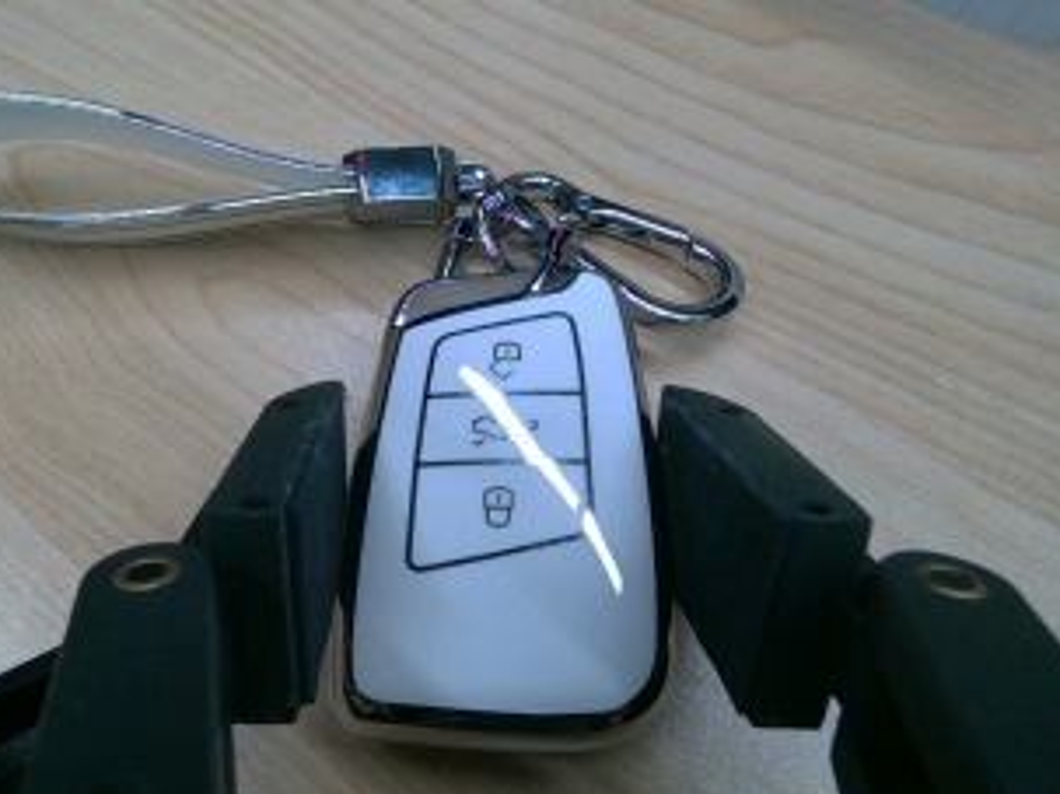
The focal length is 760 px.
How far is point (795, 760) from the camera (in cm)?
9.5
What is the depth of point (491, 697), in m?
0.07
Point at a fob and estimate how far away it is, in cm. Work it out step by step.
Position in the image: (505, 589)
Opposite edges: (351, 508), (648, 508)
Apparent size = 648 - 351 = 297 px
Real size: about 3.4 cm
Distance = focal length * real size / apparent size = 760 * 3.4 / 297 = 8.7 cm
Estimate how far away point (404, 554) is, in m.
0.08
